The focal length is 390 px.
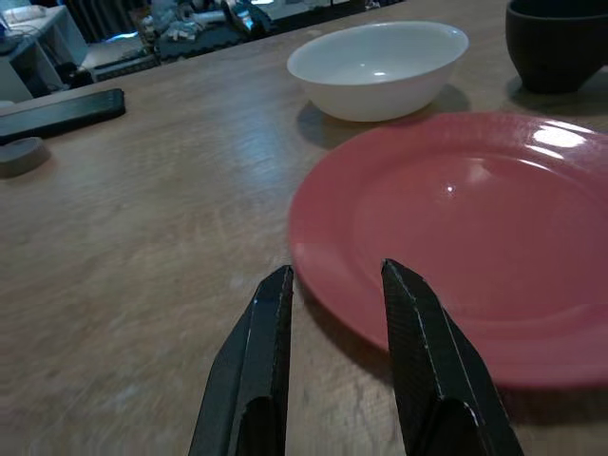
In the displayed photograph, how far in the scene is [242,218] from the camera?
28.1 centimetres

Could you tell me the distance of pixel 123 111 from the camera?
1.644ft

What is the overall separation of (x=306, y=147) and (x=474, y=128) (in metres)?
0.139

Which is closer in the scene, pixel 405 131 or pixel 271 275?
pixel 271 275

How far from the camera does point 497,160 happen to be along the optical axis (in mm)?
270

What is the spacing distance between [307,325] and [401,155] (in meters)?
0.155

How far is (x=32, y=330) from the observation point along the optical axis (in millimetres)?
234

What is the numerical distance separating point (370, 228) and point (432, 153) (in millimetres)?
92

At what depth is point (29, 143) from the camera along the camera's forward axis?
0.425 m

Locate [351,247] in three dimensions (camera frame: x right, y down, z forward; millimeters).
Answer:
(26, 13, 226)

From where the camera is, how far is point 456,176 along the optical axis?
0.267 metres

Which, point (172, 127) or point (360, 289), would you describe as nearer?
point (360, 289)

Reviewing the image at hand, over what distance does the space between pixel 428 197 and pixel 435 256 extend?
5.4cm

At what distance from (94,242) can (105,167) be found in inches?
5.04

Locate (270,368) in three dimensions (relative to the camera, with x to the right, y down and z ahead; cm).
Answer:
(-0.6, 2.5, 6.7)

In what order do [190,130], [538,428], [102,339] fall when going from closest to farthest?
[538,428] < [102,339] < [190,130]

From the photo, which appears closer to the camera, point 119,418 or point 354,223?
point 119,418

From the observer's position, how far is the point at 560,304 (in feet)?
0.597

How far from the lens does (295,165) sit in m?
0.325

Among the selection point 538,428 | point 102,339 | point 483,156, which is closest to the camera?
point 538,428

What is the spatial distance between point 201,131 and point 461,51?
0.262m

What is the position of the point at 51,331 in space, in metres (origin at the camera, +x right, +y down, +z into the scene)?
(-0.153, 0.064, 0.231)

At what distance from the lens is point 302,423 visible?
163 millimetres
